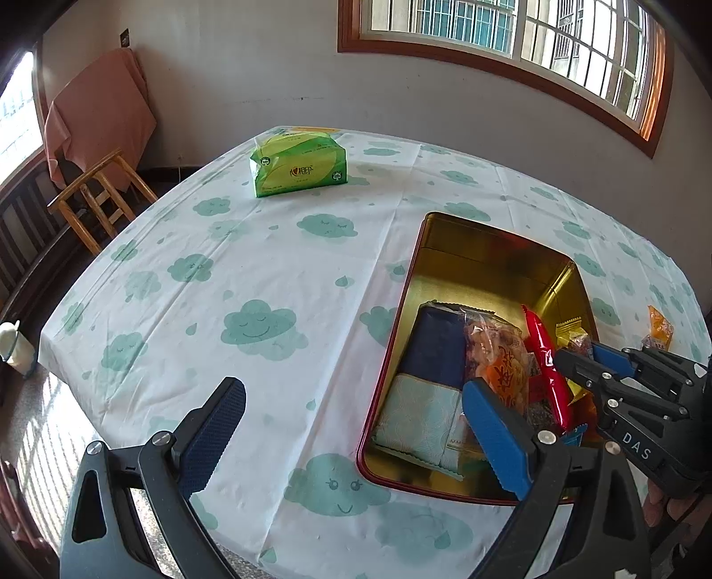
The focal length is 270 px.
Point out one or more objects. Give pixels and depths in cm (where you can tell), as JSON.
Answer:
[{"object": "green tissue pack", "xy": [297, 165], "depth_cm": 33.5}, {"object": "wooden stool", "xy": [90, 199]}, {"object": "cloud-print tablecloth", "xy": [249, 276], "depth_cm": 26.0}]

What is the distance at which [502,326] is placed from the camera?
0.168m

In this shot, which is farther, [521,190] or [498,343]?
[521,190]

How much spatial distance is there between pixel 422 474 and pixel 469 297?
0.170 m

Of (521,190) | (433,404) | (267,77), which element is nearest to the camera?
(433,404)

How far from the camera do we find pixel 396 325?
16.8 cm

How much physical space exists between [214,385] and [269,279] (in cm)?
11.5

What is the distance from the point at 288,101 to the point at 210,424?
4.893 feet

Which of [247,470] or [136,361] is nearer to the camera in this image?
[247,470]

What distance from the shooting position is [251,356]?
0.680ft

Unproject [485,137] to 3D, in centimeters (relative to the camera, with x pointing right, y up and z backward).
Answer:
(56.7, 71.2, -93.0)

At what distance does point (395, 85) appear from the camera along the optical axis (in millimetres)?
899

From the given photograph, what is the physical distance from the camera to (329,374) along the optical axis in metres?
0.200

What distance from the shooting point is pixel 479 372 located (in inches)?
5.71

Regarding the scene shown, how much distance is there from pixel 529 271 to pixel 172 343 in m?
0.369

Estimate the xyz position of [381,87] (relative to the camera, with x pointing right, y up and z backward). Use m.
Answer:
(0.119, 0.943, -0.924)

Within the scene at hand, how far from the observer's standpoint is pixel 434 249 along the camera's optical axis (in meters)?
0.276

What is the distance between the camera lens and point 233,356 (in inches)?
8.12
